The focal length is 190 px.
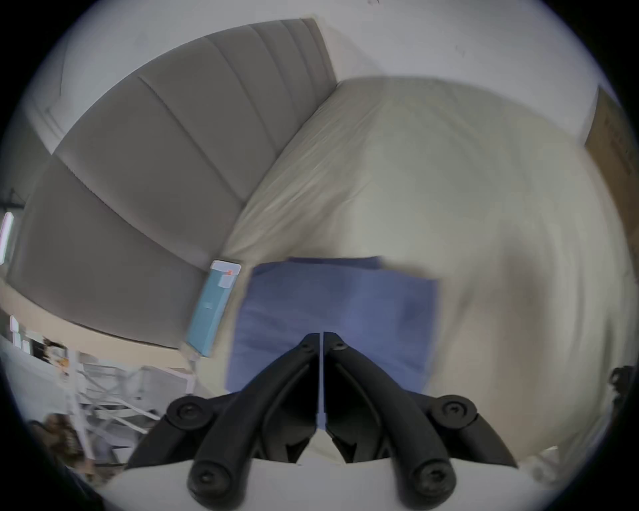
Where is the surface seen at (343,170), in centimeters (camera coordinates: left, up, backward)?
(-4.5, 16.4, -33.4)

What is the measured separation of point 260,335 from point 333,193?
0.249 m

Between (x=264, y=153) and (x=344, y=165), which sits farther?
(x=264, y=153)

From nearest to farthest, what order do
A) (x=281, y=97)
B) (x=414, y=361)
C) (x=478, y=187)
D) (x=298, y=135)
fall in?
(x=414, y=361) < (x=478, y=187) < (x=281, y=97) < (x=298, y=135)

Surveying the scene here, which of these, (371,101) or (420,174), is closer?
(420,174)

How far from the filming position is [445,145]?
298mm

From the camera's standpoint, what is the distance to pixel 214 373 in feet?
0.745

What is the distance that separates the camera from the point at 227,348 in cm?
24.2

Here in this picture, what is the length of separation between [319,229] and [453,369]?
270 millimetres

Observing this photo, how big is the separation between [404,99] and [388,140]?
0.278 metres

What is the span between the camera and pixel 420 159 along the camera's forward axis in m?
0.298

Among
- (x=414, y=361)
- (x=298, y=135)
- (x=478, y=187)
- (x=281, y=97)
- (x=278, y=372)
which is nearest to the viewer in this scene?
(x=278, y=372)

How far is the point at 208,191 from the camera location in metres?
0.280

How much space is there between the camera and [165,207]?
0.702 ft

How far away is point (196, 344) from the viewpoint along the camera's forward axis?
24.8 cm

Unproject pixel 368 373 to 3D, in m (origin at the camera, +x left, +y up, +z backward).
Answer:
(-0.020, -0.047, -0.065)

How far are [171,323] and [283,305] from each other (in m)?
0.226

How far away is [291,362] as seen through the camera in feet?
0.248

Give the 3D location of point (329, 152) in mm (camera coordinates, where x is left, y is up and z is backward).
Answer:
(-22, 225, -370)

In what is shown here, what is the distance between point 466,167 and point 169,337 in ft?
2.060

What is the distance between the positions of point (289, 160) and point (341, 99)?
1.218 feet

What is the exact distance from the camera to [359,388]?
0.194 ft
